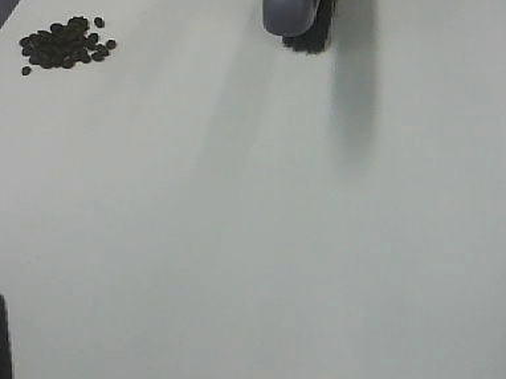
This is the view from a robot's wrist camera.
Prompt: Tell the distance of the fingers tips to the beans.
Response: 44.8 cm

